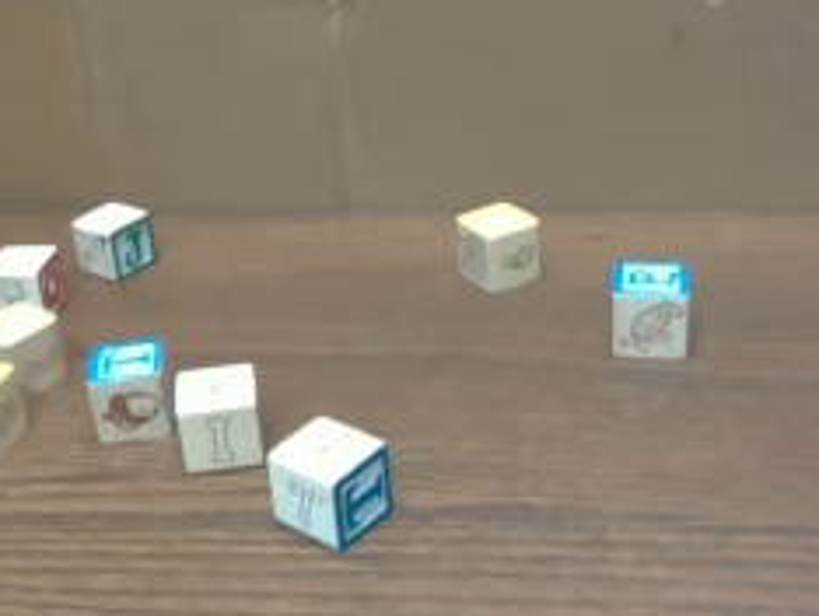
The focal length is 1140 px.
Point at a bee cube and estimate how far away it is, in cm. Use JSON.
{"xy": [652, 313], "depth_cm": 46.5}
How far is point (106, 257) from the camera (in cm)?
60.8
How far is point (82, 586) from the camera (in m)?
0.391
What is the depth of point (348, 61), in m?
0.618
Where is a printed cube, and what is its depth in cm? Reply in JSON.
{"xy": [330, 456], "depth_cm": 39.1}
